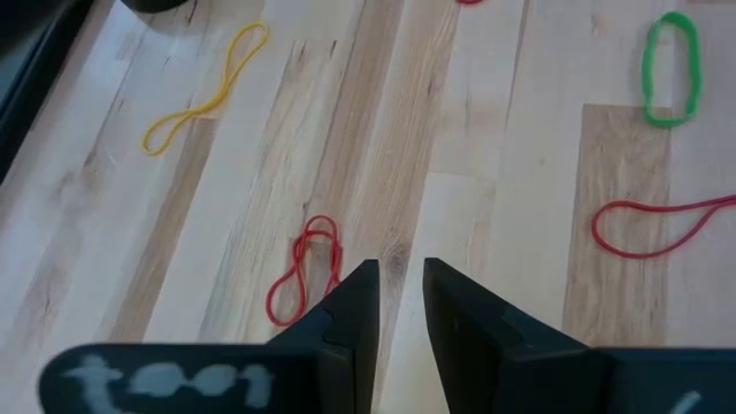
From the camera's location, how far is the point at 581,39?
9.55 inches

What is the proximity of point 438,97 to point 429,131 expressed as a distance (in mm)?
27

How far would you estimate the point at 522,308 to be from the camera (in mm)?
205

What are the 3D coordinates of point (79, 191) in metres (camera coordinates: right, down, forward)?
(-0.256, -0.017, 0.324)

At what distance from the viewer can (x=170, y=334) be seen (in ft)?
0.85

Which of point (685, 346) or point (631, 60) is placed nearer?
point (685, 346)

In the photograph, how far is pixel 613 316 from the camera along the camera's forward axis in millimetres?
192

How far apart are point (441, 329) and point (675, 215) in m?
0.19

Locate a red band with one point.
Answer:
[298,262]

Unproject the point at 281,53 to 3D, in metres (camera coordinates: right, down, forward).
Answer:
(-0.075, -0.132, 0.310)

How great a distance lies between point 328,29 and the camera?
0.996ft

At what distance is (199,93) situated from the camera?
12.63 inches

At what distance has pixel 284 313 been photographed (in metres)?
0.24

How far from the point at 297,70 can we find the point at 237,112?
0.06 meters

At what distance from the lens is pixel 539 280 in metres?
0.21

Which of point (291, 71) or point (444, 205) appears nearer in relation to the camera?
point (444, 205)

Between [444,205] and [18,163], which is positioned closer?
[444,205]

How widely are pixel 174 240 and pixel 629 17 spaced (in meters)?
0.35
